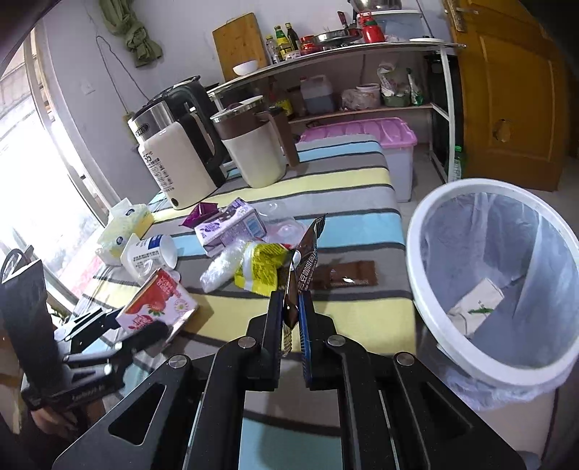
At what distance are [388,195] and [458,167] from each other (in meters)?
0.896

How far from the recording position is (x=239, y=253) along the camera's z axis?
0.218 meters

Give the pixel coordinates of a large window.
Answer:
[33, 174]

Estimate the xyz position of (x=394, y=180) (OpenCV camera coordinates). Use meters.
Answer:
(0.466, -0.273, 0.862)

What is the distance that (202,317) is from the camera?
201 mm

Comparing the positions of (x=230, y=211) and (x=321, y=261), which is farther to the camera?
(x=230, y=211)

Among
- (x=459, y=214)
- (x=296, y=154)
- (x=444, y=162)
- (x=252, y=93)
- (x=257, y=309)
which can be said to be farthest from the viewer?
(x=252, y=93)

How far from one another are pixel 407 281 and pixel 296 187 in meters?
0.210

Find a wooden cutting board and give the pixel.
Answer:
(237, 40)

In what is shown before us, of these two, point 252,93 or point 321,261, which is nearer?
point 321,261

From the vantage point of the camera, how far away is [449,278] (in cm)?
24.2

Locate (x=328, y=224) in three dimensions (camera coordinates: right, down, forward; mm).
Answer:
(44, -20, 237)

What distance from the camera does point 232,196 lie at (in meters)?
0.368

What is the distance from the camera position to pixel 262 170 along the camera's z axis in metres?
0.332

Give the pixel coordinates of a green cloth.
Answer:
(136, 36)

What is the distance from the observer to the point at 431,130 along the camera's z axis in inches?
39.17

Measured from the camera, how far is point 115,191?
3.474ft

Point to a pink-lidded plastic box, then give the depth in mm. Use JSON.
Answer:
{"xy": [391, 133], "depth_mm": 789}

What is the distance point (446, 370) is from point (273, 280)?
169 mm

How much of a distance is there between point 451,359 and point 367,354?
0.099 meters

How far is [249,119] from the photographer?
27.3 cm
